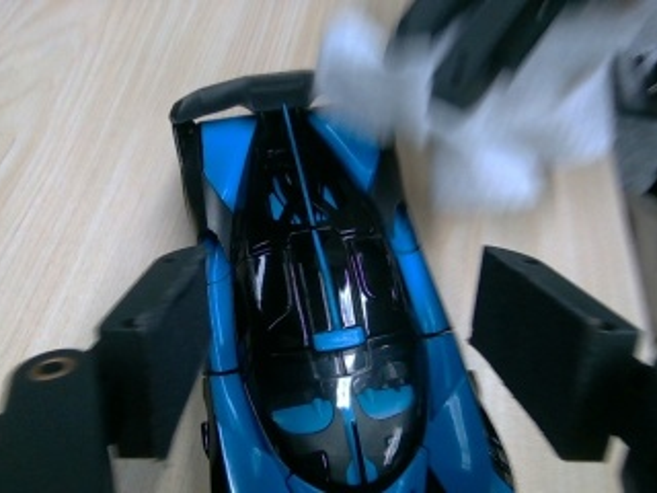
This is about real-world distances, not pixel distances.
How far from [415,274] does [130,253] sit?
9.4 centimetres

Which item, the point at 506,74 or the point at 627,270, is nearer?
the point at 506,74

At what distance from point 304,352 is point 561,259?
0.11 metres

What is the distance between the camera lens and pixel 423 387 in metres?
0.10

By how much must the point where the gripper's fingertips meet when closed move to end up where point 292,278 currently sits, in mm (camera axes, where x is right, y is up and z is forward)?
(-11, 0, -14)

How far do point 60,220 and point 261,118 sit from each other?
8.1cm

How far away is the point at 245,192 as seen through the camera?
0.367 ft

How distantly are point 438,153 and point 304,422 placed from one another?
0.08 m

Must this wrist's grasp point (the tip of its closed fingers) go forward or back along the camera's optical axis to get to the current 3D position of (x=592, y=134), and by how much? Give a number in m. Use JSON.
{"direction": "forward", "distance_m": 0.026}

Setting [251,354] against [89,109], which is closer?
[251,354]

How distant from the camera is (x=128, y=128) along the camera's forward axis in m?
0.17

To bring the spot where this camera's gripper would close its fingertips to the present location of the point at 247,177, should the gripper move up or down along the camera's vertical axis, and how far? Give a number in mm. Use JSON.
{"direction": "up", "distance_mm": 25}

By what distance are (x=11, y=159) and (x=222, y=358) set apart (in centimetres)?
12.7

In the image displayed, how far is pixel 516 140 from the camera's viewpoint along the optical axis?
0.13 metres

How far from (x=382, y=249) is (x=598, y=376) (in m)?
0.05

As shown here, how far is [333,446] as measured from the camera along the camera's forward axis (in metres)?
0.09

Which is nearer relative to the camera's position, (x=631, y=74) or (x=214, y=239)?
(x=214, y=239)

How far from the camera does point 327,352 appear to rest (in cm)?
9.4

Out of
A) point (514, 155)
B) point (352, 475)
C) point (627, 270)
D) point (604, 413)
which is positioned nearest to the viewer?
point (604, 413)

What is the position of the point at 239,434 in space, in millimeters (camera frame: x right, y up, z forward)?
(-18, -38, 89)

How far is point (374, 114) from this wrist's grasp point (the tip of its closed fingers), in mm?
43

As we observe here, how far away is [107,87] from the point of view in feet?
0.58

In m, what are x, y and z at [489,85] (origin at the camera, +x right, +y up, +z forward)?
(0.041, 0.041, 0.116)

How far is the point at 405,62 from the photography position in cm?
11.0

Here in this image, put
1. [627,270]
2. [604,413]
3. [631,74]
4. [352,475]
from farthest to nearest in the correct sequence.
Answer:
[631,74] → [627,270] → [352,475] → [604,413]

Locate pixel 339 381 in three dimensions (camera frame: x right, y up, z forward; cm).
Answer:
(0.2, -2.8, 9.3)

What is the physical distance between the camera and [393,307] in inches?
3.98
